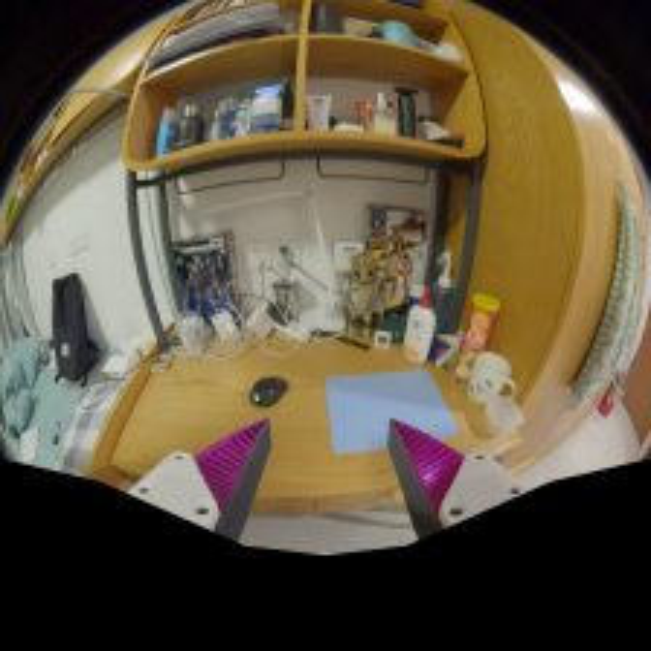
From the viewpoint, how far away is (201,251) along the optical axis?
2.212 ft

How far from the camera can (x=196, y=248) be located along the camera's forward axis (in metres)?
0.668

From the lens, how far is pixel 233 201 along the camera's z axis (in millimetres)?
680

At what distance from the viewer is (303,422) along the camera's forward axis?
0.491 meters

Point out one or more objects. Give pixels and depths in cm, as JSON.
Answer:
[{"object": "pale blue rectangular mat", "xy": [379, 414], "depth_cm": 50.3}, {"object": "wooden tabletop", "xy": [204, 431], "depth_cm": 45.7}, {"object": "small rounded plastic mouse", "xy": [268, 390], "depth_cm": 52.8}]

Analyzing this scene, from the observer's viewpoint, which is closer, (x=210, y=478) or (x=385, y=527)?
(x=210, y=478)

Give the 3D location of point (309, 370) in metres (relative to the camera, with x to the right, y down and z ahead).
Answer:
(-0.041, 0.115, 0.632)

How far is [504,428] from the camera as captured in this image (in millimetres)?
394

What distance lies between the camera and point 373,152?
0.523m

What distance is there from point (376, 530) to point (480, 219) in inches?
47.69

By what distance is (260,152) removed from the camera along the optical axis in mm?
506

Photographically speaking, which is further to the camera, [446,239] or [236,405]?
[446,239]

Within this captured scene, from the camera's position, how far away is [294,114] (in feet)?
1.389

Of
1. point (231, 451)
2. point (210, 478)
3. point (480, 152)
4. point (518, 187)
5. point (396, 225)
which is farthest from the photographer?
point (396, 225)

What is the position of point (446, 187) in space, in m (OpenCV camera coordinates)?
(0.377, -0.431, 0.647)

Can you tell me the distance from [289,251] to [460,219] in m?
0.537

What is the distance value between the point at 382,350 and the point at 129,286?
0.947 meters

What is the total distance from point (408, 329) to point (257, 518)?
103.2 centimetres
